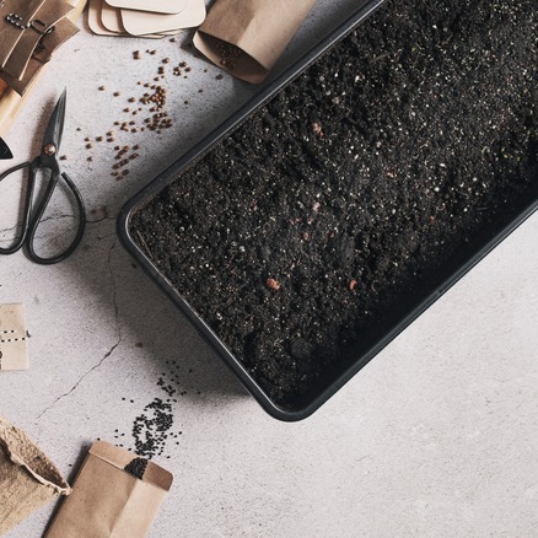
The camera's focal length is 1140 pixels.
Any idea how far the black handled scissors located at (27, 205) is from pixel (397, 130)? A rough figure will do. 365 mm
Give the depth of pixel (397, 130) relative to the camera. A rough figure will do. 1101 mm
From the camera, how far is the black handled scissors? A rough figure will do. 1108 mm
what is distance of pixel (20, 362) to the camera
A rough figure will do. 1123 mm
